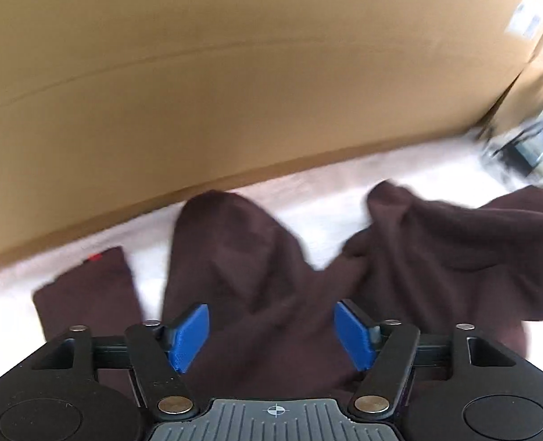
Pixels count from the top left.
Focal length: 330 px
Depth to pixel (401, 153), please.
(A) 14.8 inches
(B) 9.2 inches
A
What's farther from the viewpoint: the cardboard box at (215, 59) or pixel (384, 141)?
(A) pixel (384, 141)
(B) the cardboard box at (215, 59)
A
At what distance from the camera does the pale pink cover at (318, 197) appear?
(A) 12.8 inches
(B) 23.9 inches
A
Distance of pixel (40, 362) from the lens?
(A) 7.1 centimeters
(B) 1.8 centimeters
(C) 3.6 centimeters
A
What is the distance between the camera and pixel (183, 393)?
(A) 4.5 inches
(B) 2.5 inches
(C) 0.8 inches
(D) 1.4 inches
B
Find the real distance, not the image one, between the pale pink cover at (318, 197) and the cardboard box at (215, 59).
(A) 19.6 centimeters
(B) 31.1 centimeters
A
